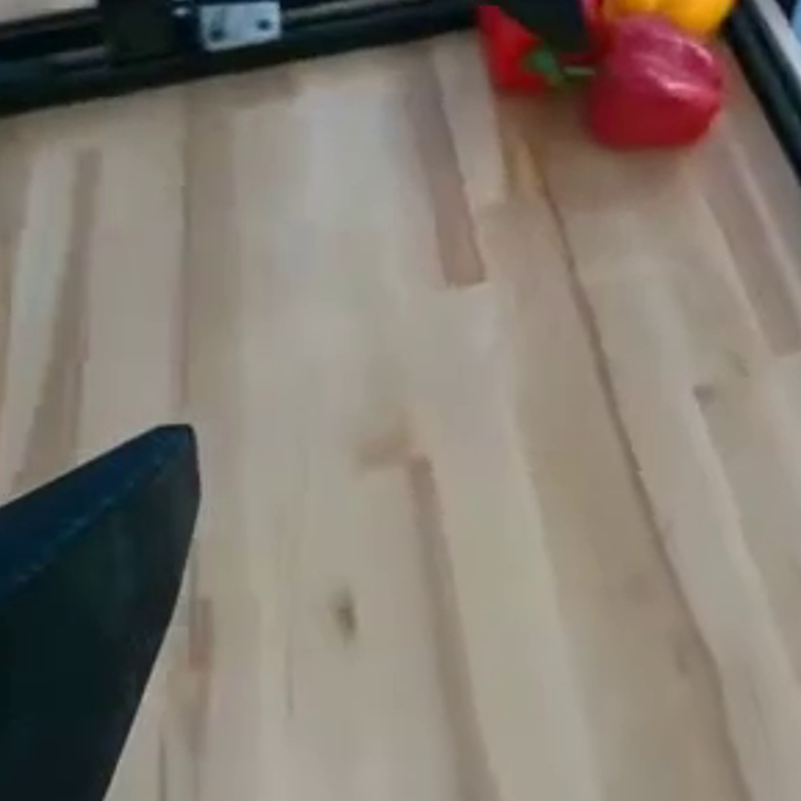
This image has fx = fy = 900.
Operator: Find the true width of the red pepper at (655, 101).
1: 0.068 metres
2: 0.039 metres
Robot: 1
